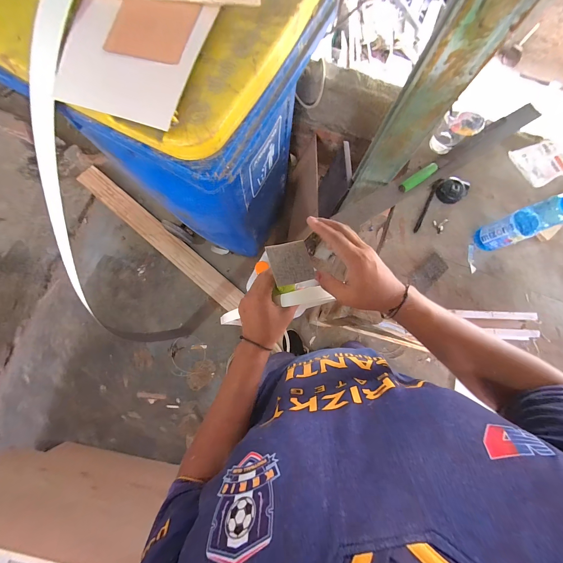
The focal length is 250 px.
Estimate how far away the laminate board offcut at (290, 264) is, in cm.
33.8
